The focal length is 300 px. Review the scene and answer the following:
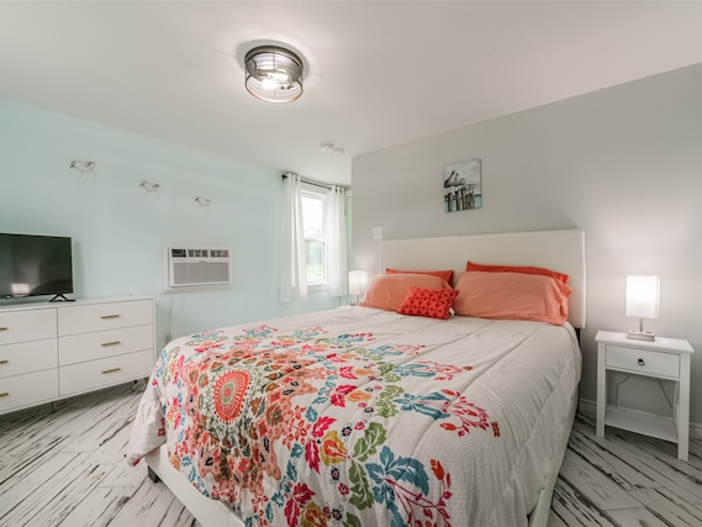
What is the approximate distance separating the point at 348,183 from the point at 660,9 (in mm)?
3579

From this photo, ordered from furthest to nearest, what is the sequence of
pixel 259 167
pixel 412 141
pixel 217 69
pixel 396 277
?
pixel 259 167, pixel 412 141, pixel 396 277, pixel 217 69

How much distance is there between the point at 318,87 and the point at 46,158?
2284 millimetres

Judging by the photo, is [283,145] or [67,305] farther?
[283,145]

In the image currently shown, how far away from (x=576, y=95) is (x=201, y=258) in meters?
3.67

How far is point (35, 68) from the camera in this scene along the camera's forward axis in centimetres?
185

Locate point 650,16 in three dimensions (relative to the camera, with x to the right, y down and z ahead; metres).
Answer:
(1.50, -1.24, 1.57)

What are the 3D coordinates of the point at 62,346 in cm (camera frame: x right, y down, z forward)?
(-211, 60, 215)

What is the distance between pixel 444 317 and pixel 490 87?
5.46ft

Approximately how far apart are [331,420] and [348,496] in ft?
0.56

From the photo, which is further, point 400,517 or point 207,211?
point 207,211

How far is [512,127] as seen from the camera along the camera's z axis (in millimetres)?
2586

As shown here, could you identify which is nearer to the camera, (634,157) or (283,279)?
(634,157)

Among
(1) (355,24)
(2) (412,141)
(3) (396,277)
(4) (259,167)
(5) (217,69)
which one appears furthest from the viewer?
(4) (259,167)

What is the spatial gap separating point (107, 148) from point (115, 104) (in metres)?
0.59

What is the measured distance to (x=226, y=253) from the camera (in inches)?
139

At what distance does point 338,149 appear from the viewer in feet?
10.9

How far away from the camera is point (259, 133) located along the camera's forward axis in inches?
113

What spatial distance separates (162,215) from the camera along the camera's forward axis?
3039mm

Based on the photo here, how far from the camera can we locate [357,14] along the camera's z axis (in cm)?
150

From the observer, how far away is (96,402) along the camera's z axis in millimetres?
2406

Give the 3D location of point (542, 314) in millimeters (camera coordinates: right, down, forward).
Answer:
(1250, 332, 2024)

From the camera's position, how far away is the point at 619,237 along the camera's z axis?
85.7 inches
